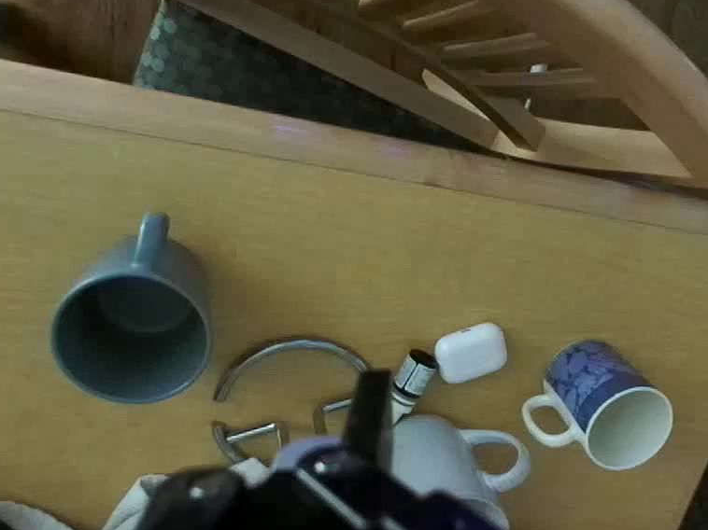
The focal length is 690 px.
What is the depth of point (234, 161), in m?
0.47
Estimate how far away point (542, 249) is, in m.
0.56
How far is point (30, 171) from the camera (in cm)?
43.6
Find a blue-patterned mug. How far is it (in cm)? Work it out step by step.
Pixel: (594, 396)
Edges: (545, 375), (662, 448)
Size in the image = √((662 - 545)² + (448 - 375)²) = 138 px
Actual size ≈ 11.5 cm
Depth = focal length × actual size / size in the image = 690 × 11.5 / 138 = 57.5 cm
